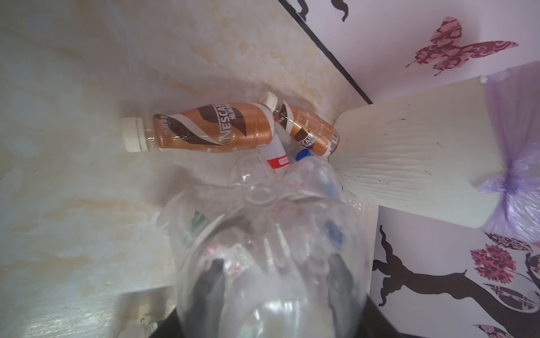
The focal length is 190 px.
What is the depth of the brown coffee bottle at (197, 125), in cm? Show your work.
True size ≈ 4.4 cm
Edge pixels: (197, 108), (198, 150)
Size in pixels = √((198 − 197)² + (150 − 108)²) = 42 px
Depth = focal length × true size / size in pixels = 190 × 4.4 / 42 = 19.9 cm
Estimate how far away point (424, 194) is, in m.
0.318
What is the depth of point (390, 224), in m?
0.695
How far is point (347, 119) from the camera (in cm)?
44.2
